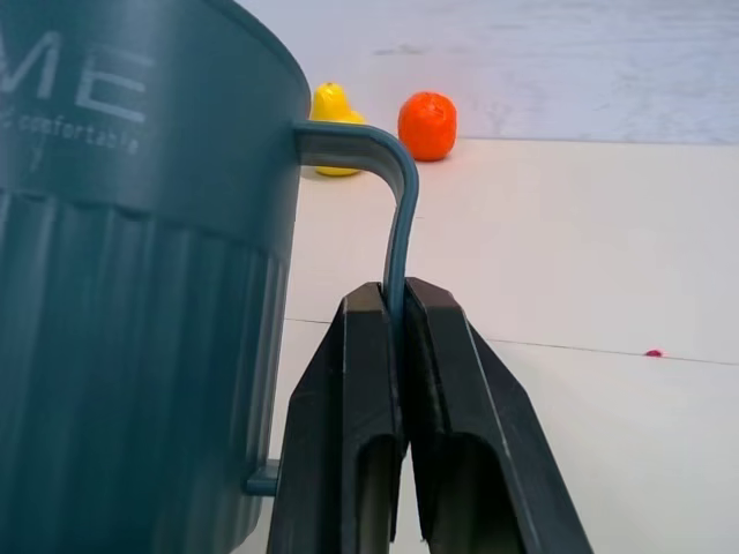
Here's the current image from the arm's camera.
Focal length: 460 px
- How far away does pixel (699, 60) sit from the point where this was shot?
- 49.4 centimeters
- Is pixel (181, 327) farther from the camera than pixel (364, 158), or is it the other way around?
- pixel (364, 158)
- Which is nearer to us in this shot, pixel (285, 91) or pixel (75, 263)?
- pixel (75, 263)
